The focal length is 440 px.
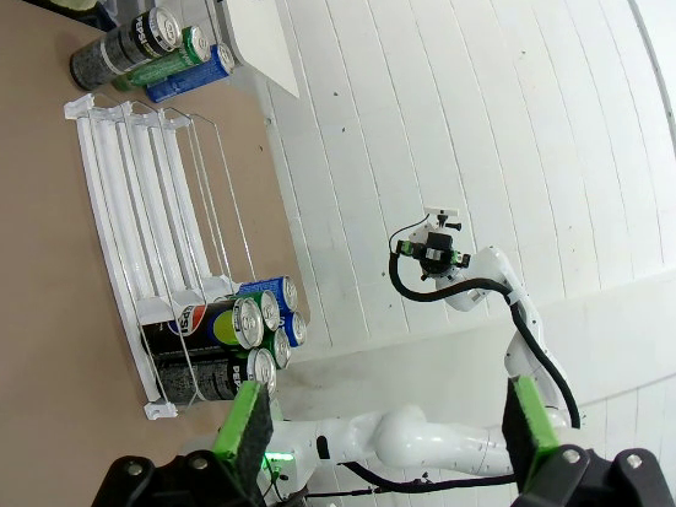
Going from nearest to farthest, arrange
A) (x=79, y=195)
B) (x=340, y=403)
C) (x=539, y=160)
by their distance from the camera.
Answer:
(x=79, y=195), (x=539, y=160), (x=340, y=403)

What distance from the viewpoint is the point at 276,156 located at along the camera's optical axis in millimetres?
2057

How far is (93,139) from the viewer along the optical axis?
0.459 metres

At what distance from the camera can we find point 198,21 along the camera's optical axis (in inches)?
77.99

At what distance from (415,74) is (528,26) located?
59.2 cm

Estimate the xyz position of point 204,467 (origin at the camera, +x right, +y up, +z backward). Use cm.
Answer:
(-3.3, -5.3, -9.8)

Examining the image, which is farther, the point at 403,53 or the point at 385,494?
the point at 385,494

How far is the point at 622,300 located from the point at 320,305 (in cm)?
148.6

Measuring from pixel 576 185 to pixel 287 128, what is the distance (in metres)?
1.368

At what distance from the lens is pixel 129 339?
46.9 cm

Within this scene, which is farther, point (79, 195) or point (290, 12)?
point (290, 12)

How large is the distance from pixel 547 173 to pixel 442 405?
1177 mm

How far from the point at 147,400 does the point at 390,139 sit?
1684 mm

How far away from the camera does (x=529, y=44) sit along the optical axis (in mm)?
1741

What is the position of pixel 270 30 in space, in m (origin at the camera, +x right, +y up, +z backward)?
(-0.234, 0.787, -1.416)

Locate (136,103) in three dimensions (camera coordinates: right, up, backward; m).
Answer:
(-0.284, 0.214, -0.562)

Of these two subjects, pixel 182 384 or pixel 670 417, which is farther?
pixel 670 417

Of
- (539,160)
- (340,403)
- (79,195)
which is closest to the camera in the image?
(79,195)

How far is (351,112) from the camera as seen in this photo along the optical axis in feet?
6.410

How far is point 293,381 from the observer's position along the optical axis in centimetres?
217.0

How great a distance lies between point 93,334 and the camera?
0.421 metres

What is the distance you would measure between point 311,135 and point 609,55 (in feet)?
4.883

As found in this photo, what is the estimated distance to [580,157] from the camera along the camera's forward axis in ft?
5.872
